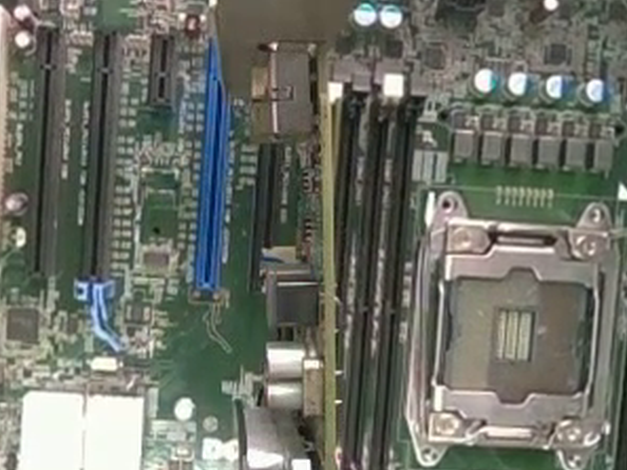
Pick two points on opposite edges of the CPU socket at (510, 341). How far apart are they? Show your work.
Real span ~ 8.4 cm
Opposite edges: (503, 447), (519, 224)
Span in pixels = sqrt((519 - 503)**2 + (447 - 224)**2) = 224 px
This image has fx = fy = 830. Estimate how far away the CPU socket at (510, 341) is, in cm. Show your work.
Depth = focal length * real span / span in pixels = 830 * 8.4 / 224 = 31.1 cm
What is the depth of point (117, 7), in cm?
30.2
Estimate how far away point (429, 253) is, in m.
0.308
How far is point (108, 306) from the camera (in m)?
0.307
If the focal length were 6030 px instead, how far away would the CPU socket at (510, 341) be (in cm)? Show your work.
Depth = focal length * real span / span in pixels = 6030 * 8.4 / 224 = 226.1 cm
